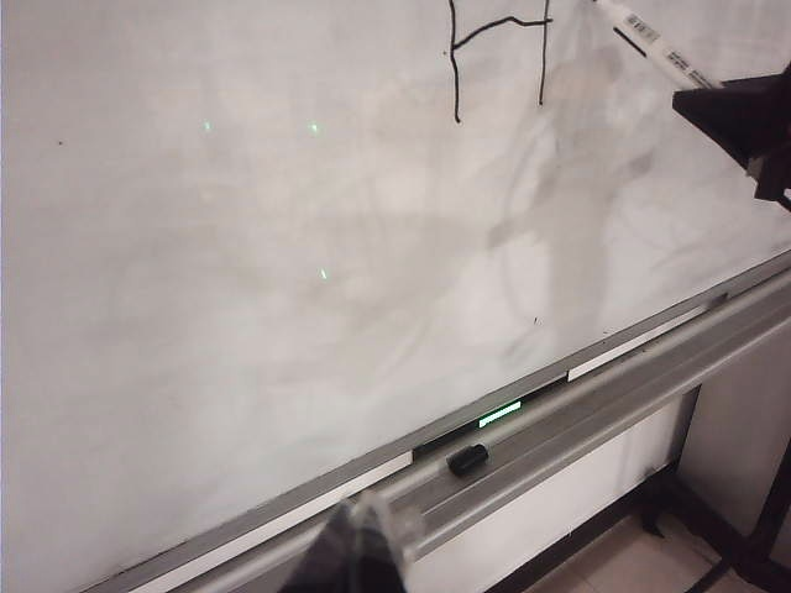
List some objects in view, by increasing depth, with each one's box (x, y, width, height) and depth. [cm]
1. whiteboard: [2, 0, 789, 593]; 30.5 cm
2. black metal stand: [641, 442, 150, 151]; 131.7 cm

